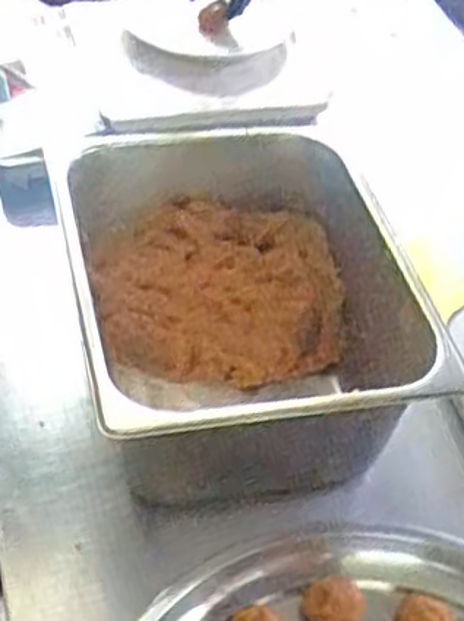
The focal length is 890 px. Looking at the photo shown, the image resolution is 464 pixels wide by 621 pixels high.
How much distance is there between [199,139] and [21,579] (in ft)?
1.413

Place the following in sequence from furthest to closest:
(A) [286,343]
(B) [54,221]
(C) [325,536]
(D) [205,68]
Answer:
1. (D) [205,68]
2. (B) [54,221]
3. (A) [286,343]
4. (C) [325,536]

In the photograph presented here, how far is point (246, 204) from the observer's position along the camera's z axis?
2.761 feet

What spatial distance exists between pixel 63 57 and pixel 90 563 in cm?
62.6

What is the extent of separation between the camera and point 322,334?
810 millimetres

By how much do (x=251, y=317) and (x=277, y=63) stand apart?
37.4cm

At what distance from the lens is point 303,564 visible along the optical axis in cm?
63.9

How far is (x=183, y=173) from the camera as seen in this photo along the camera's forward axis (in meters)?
0.847

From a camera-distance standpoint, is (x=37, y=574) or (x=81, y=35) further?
(x=81, y=35)

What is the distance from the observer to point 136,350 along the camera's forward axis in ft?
2.616

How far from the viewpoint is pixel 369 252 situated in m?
0.799

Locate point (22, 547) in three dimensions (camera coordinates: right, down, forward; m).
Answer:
(-0.163, 0.184, 0.676)

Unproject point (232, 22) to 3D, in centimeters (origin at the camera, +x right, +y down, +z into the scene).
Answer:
(0.0, -33.4, 108.8)

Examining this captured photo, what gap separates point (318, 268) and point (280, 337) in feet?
0.239

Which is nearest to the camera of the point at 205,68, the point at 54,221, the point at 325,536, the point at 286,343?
the point at 325,536

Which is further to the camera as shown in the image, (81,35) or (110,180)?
(81,35)

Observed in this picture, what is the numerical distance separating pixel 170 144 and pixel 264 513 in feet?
1.162

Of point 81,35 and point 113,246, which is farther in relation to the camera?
point 81,35

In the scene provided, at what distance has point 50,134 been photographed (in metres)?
1.069

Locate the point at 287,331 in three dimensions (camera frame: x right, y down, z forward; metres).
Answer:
(0.049, 0.019, 0.789)

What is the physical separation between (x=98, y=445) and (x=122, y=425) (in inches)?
6.23

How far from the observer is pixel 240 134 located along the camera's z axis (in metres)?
0.862

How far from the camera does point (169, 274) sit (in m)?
0.813
